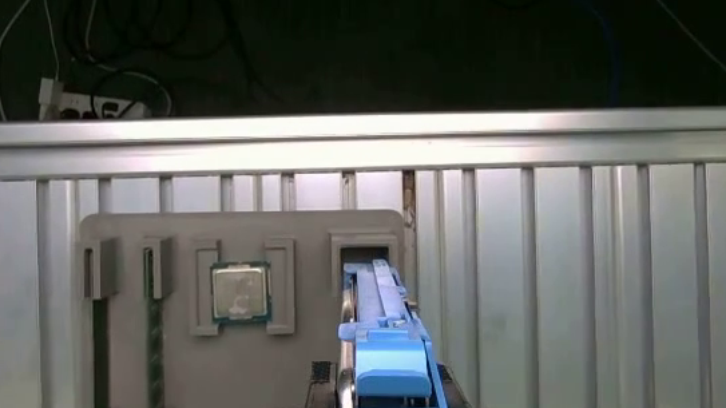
- Jaw opening for the processor chip, in inches? Leave out the unit.
= 1.4
- Which is the far one, the power strip or the processor chip?
= power strip
- How much distance separates the camera from the disk, in inches? Leave out the unit.
= 7.5
